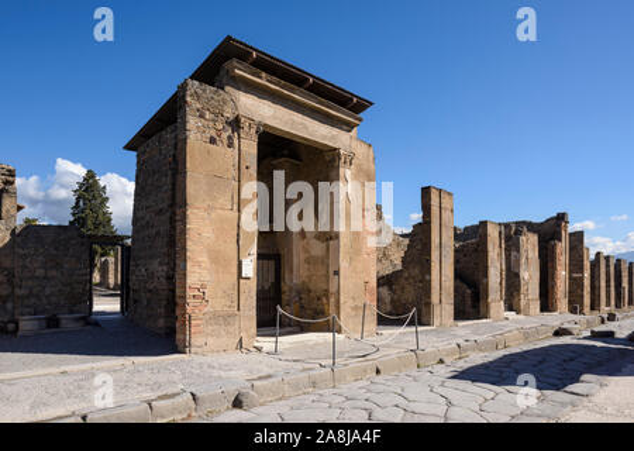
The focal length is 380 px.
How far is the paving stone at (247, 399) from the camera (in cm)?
453.9
